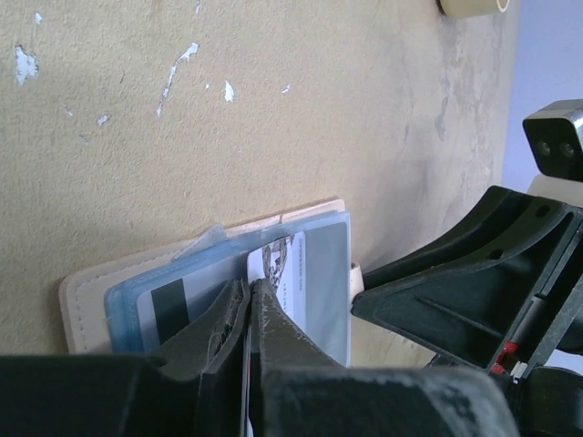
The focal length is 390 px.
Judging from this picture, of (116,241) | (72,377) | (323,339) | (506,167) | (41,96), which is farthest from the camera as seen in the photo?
(506,167)

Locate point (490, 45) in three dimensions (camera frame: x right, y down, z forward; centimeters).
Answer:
(24.2, -21.2, 48.9)

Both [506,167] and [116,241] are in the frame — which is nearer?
[116,241]

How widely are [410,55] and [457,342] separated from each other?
7.86 inches

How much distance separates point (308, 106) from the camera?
192 mm

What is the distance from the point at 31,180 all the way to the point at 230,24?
0.091 metres

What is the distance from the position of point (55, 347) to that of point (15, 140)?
0.057 meters

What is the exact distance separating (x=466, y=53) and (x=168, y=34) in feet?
1.231

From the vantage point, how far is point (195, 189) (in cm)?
14.1

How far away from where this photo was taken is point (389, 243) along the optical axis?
11.65 inches

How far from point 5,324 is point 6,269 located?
0.014m

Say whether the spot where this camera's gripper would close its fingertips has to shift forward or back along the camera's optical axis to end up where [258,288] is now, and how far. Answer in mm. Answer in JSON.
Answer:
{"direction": "back", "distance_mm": 20}

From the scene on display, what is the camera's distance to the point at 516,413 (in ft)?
1.314

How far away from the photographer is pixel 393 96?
0.273 meters

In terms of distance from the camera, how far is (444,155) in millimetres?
382

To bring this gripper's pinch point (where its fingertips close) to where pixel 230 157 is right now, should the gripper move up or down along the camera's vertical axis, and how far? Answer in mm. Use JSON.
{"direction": "up", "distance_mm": 51}

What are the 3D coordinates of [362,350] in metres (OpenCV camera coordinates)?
(0.049, 0.093, 0.276)

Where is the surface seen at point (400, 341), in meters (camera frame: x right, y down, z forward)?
(0.093, 0.107, 0.341)

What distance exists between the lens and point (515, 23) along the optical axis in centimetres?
60.3

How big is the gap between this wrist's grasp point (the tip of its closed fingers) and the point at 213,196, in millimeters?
38

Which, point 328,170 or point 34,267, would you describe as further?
point 328,170

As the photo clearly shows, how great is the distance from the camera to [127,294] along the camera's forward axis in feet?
0.391

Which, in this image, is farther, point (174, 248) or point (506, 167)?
point (506, 167)

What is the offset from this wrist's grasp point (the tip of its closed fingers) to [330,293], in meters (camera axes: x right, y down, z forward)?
(0.036, 0.014, 0.064)

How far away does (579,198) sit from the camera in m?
0.228

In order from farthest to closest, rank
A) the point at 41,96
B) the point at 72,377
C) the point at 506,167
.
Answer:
the point at 506,167, the point at 41,96, the point at 72,377

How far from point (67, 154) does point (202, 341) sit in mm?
64
